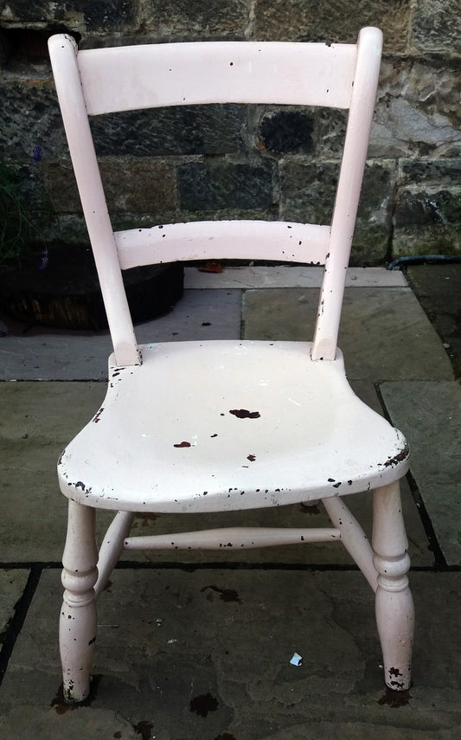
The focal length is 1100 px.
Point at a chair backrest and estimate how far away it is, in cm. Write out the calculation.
Pixel: (217, 85)
Endpoints: (69, 144), (365, 160)
Size in the image = sqrt((365 - 69)^2 + (160 - 144)^2) = 296 px
Actual size ≈ 36.5 cm
Depth = focal length * actual size / size in the image = 1100 * 36.5 / 296 = 135.6 cm
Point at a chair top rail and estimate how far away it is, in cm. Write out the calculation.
Pixel: (226, 78)
Endpoints: (80, 75), (353, 70)
Size in the image = sqrt((353 - 80)^2 + (75 - 70)^2) = 273 px
Actual size ≈ 33.4 cm
Depth = focal length * actual size / size in the image = 1100 * 33.4 / 273 = 134.6 cm
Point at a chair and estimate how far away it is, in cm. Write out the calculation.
Pixel: (226, 386)
Endpoints: (210, 43), (392, 687)
Size in the image = sqrt((392 - 210)^2 + (687 - 43)^2) = 669 px
Actual size ≈ 79.5 cm
Depth = focal length * actual size / size in the image = 1100 * 79.5 / 669 = 130.7 cm
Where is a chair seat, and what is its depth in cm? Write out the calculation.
Pixel: (229, 432)
Endpoints: (71, 442), (395, 429)
Size in the image = sqrt((395 - 71)^2 + (442 - 429)^2) = 324 px
Actual size ≈ 36.0 cm
Depth = focal length * actual size / size in the image = 1100 * 36.0 / 324 = 122.2 cm
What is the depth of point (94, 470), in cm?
117.1
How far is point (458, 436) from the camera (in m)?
1.792
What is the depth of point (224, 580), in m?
1.488
